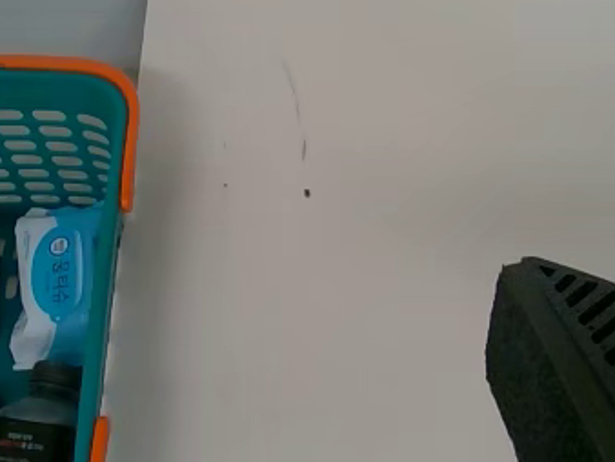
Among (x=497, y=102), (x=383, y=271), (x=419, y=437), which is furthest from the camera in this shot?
(x=497, y=102)

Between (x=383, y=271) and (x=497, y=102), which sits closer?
(x=383, y=271)

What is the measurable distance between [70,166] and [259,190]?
0.583 feet

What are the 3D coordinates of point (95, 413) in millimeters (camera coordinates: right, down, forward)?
(-110, 94, 365)

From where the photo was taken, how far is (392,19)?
56.7 cm

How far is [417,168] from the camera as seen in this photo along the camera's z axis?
511 millimetres

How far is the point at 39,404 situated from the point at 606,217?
425 millimetres

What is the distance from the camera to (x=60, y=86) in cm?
49.2

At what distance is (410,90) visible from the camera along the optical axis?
0.539 metres

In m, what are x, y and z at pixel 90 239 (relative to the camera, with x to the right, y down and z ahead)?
(-0.173, 0.006, 0.560)

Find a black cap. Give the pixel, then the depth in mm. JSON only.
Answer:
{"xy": [57, 379], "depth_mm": 524}

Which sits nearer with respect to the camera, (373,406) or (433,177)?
(373,406)

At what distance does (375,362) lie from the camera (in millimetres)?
450

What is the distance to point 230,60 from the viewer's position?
1.783ft

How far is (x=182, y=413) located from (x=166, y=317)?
63mm

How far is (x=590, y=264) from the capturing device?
0.485m

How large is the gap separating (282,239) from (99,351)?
0.499 feet

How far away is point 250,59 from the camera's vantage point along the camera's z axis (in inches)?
21.46
